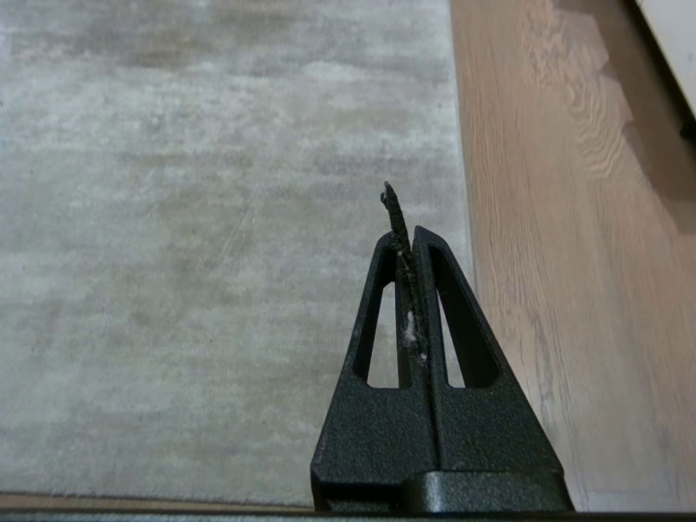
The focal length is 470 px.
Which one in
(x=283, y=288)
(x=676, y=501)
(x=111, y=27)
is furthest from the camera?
(x=111, y=27)

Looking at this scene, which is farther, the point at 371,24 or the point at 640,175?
the point at 371,24

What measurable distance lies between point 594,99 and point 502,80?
22.3 cm

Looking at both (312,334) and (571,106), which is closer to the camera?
(312,334)

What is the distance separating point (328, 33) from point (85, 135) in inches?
25.25

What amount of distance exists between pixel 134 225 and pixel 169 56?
0.520 meters

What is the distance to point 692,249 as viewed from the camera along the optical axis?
34.33 inches

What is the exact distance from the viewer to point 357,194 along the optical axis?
3.115 ft

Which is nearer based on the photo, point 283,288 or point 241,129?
point 283,288

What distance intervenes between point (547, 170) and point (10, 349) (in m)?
1.047

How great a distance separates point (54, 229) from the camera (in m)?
0.912

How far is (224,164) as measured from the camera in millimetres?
997

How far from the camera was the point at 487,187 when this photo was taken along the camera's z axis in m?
0.964

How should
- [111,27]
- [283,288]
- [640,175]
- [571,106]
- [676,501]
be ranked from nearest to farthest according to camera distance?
[676,501], [283,288], [640,175], [571,106], [111,27]

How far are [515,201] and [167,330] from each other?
696 mm

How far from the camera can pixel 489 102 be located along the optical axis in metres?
1.109

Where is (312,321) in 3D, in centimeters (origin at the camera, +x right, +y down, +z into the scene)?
(-5.8, 10.3, 80.1)

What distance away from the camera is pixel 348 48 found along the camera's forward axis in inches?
47.76

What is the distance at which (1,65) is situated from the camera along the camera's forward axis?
117.2 cm

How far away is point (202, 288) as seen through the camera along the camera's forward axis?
0.840m

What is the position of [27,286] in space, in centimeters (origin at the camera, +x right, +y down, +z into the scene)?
(-55.4, 4.5, 84.6)

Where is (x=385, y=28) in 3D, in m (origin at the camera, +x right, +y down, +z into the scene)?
(0.102, -0.617, 1.262)

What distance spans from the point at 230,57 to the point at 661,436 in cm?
119.8
